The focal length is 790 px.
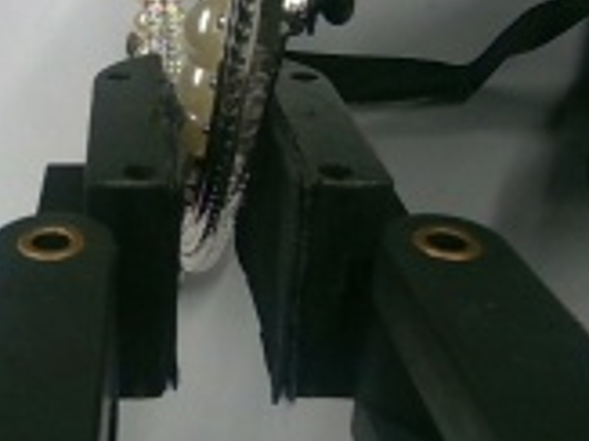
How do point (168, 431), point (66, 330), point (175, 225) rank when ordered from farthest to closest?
point (168, 431) > point (175, 225) > point (66, 330)

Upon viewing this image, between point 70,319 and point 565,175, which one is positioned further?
point 565,175

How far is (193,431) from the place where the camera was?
14.3 cm

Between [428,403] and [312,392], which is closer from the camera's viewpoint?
[428,403]

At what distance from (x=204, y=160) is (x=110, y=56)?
0.107 m

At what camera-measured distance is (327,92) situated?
0.349 ft

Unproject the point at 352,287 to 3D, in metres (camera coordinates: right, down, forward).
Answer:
(0.006, 0.007, 0.090)

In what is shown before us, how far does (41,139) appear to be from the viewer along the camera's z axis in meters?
0.183

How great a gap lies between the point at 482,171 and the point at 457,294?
0.090 metres

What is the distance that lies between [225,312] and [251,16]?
3.21 inches

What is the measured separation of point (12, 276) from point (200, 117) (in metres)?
0.037

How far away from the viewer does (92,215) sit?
0.082 m

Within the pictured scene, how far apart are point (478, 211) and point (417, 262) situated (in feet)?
0.267

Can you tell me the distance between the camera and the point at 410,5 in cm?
18.5

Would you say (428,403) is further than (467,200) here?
No

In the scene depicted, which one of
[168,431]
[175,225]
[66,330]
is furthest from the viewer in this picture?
[168,431]

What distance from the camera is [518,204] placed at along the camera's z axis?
0.156 meters

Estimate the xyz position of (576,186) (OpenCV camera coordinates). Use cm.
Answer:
(5.1, -0.7, 15.6)

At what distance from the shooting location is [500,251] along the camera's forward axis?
8.2 cm

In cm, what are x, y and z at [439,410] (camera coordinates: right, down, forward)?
(1.1, 1.6, 6.9)

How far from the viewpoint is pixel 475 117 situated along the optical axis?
16.7 centimetres

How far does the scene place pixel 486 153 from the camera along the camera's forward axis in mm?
162
